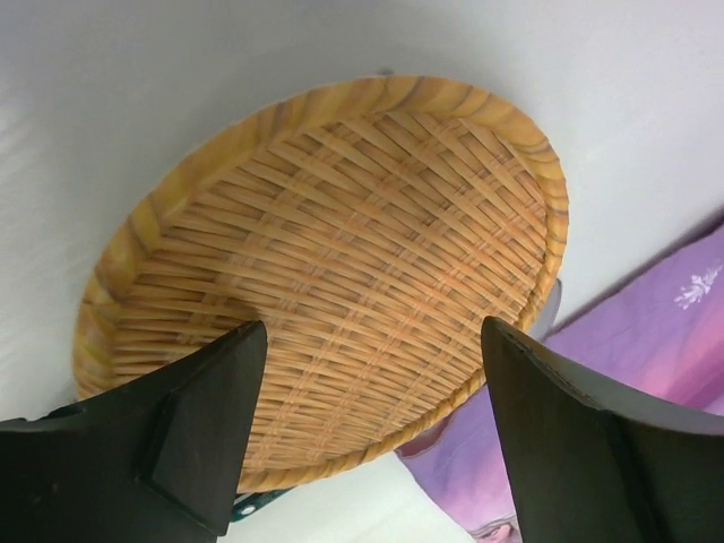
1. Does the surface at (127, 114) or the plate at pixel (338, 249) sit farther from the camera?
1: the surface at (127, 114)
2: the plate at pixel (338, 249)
2: the plate at pixel (338, 249)
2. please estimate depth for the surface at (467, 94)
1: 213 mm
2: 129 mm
2: 129 mm
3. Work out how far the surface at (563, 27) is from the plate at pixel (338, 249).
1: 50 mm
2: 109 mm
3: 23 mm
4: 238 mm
2: 109 mm
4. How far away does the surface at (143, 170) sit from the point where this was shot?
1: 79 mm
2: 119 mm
2: 119 mm
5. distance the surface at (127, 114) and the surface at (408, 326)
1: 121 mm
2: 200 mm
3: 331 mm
1: 121 mm
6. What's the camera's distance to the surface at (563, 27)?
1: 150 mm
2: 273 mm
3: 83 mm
1: 150 mm
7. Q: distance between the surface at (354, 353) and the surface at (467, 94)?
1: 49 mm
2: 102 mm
2: 102 mm
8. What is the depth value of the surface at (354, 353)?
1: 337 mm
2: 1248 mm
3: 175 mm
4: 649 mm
3: 175 mm
